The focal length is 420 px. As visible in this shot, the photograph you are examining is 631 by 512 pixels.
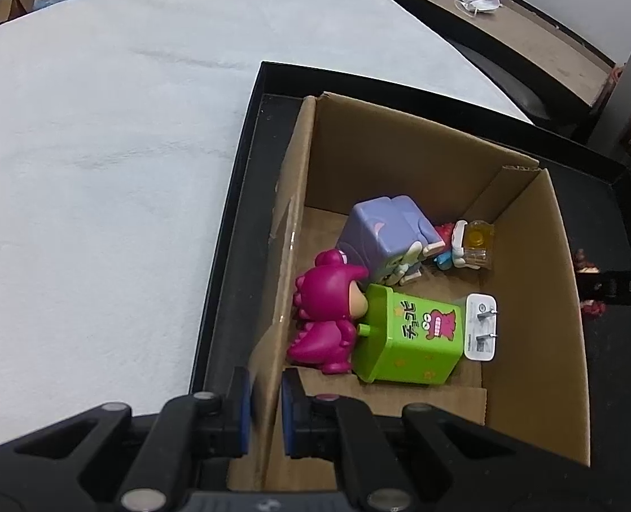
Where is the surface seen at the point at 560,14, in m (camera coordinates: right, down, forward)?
(0.544, -0.520, 0.680)

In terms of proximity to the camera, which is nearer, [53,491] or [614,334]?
[53,491]

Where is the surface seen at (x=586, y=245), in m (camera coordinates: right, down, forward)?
(0.254, -0.013, 0.333)

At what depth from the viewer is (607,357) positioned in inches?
11.19

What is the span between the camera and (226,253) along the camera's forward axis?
25.0 centimetres

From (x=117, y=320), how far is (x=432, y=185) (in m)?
0.205

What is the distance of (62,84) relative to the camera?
321 millimetres

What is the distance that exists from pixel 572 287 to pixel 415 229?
94 millimetres

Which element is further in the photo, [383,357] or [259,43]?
[259,43]

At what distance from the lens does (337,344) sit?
210 millimetres

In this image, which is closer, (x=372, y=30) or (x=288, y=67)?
(x=288, y=67)

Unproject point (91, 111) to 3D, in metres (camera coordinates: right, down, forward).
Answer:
(-0.187, -0.128, 0.308)

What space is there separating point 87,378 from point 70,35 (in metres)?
0.383

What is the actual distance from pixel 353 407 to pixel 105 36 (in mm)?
451

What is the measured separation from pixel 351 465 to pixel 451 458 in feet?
0.063

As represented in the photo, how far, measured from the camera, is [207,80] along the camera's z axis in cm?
34.9

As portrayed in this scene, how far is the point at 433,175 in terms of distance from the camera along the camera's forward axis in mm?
241

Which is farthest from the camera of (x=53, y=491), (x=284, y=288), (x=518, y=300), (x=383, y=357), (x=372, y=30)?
(x=372, y=30)

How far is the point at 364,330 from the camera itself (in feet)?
0.700

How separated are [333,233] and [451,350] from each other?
0.351ft

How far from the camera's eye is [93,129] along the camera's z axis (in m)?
0.298

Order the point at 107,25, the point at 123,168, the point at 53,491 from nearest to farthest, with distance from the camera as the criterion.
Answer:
the point at 53,491
the point at 123,168
the point at 107,25

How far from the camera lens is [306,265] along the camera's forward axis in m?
0.251
